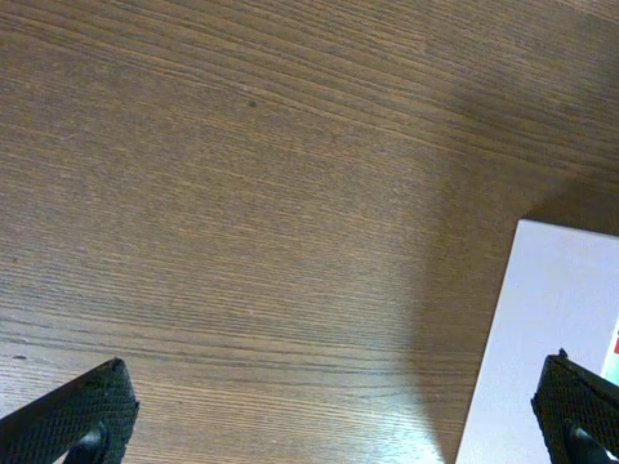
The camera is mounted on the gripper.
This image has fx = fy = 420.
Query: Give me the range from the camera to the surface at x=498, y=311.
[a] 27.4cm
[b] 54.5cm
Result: a
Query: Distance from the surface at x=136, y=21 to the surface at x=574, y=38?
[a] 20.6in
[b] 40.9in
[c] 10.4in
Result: c
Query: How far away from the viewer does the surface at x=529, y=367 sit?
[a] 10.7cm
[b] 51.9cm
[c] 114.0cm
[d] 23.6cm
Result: d
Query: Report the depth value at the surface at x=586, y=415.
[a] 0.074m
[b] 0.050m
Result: a
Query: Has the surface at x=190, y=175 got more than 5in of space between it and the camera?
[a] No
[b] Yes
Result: b
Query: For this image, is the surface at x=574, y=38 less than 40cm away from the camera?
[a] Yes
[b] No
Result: a
